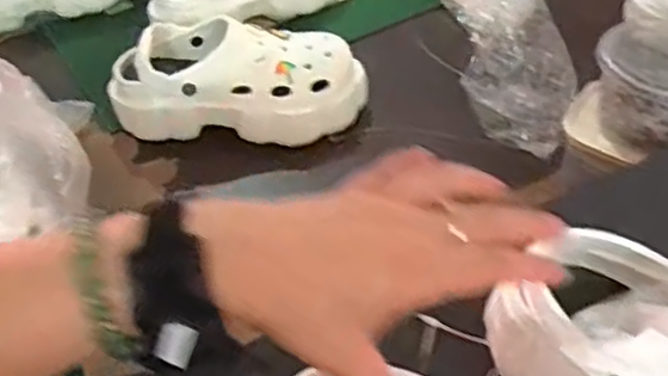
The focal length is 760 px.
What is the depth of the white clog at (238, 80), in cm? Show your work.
Opposite edges: (110, 76), (368, 85)
True size ≈ 28.1 cm
Apparent size = √((368 − 110)² + (85 − 76)²) = 258 px
Distance from the camera = focal length × true size / apparent size = 760 × 28.1 / 258 = 82.8 cm
